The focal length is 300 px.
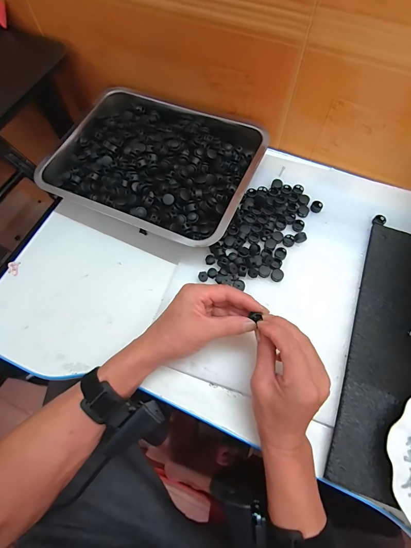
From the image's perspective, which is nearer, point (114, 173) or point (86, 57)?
point (114, 173)

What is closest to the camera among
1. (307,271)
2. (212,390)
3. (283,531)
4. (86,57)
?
(283,531)

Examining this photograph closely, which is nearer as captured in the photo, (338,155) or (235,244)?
(235,244)

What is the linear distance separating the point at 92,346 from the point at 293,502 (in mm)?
289

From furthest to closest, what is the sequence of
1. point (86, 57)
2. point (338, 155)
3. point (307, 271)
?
1. point (86, 57)
2. point (338, 155)
3. point (307, 271)

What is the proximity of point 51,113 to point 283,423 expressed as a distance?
61.2cm

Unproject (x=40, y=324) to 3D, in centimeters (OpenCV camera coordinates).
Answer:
(-22.9, 7.0, 41.9)

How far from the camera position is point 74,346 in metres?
0.407

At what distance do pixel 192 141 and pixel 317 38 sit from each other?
0.212 metres

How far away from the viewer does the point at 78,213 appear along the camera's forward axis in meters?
0.498

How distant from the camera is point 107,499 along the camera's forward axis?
446 millimetres

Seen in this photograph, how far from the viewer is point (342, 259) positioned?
43.7 cm

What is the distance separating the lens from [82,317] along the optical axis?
1.390 ft

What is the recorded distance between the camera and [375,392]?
0.355 metres

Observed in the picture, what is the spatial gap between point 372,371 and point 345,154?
33.2 cm

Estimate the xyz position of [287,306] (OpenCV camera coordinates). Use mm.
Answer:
(111, 44, 408)

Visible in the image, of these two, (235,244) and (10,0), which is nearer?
(235,244)

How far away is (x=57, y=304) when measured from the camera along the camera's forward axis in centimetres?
43.0

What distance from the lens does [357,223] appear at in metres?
0.457

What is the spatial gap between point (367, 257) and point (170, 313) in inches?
11.54

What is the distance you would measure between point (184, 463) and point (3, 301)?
0.605 metres

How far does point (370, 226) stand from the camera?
453mm

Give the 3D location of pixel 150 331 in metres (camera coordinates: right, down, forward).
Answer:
(-0.064, 0.068, 0.352)
